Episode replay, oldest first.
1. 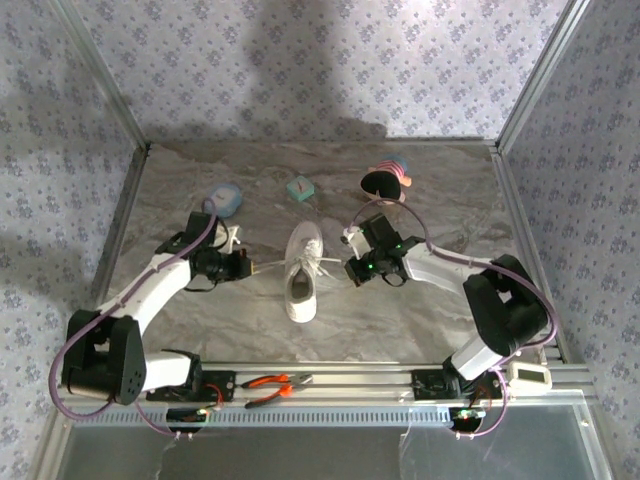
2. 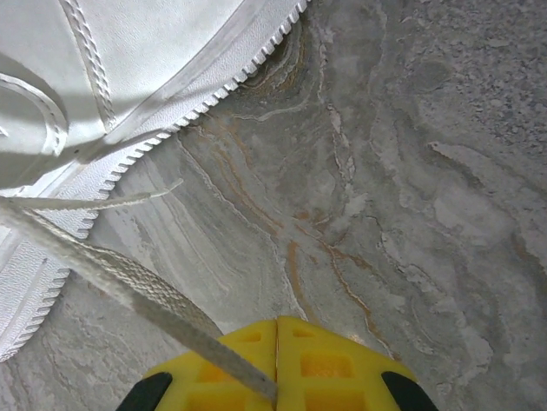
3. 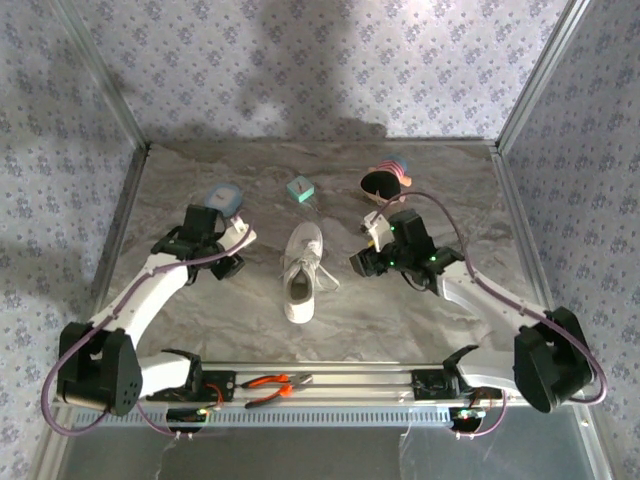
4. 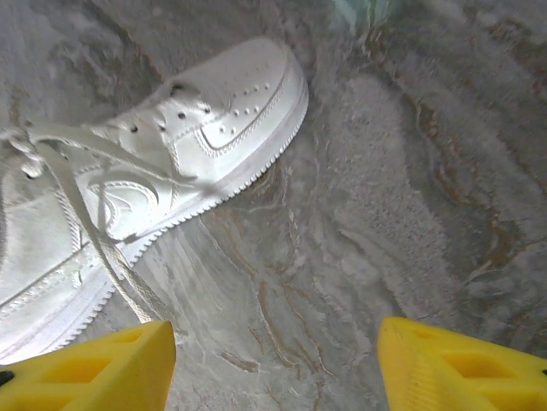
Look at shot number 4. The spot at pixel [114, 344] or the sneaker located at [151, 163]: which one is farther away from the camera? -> The sneaker located at [151, 163]
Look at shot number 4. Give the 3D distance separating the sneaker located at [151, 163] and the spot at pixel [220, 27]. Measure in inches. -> 7.5 in
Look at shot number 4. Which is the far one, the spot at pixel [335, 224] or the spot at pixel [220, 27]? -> The spot at pixel [220, 27]
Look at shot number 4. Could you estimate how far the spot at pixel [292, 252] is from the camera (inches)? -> 8.8 in
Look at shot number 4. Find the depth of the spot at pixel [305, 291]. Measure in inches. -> 8.4 in
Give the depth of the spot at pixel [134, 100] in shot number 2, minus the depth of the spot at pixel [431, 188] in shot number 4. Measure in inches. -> -4.4 in
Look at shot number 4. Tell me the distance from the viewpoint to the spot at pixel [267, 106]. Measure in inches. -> 8.2 in
